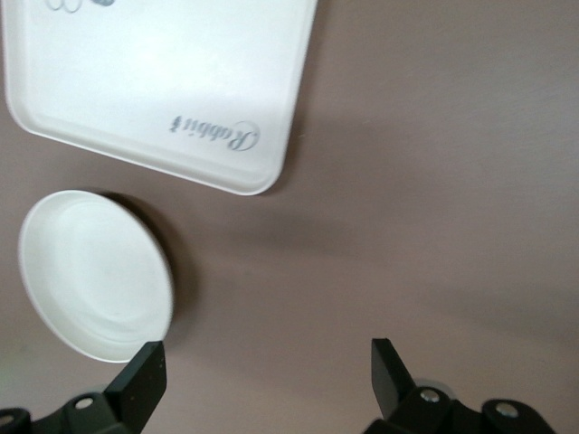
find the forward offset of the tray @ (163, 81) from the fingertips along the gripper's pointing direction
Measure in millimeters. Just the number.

170

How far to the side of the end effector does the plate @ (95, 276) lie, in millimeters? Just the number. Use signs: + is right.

-212

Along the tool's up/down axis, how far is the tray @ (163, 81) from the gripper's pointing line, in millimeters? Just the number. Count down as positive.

-164

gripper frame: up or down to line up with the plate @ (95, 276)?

down

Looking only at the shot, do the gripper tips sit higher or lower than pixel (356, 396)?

higher

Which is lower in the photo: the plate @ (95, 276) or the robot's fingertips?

the robot's fingertips

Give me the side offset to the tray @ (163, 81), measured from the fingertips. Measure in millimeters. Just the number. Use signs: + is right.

-103

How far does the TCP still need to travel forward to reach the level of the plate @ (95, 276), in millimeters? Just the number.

234

